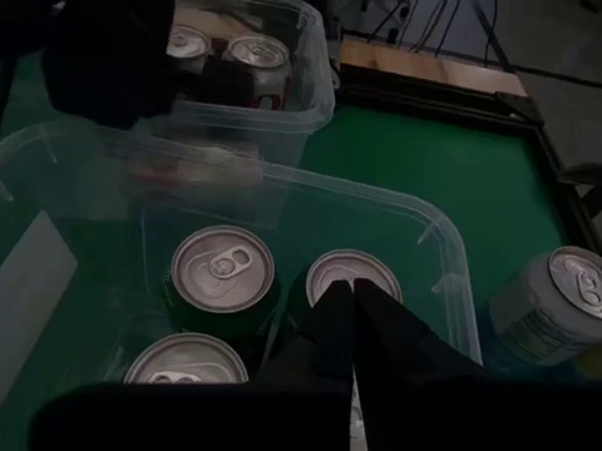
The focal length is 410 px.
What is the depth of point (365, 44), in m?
0.652
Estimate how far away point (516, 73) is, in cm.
260.1
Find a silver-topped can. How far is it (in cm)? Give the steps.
Pixel: (188, 358)
Edge pixels: (136, 358), (240, 358)
Apparent span = 240 − 136 = 104 px
True span ≈ 4.7 cm
Distance = focal length × true span / apparent span = 410 × 4.7 / 104 = 18.5 cm
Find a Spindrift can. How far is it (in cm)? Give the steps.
Pixel: (558, 308)
Edge pixels: (525, 268), (573, 356)
Apparent span = √((573 − 525)² + (356 − 268)²) = 100 px
True span ≈ 6.5 cm
Distance = focal length × true span / apparent span = 410 × 6.5 / 100 = 26.6 cm
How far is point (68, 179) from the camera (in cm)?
24.8
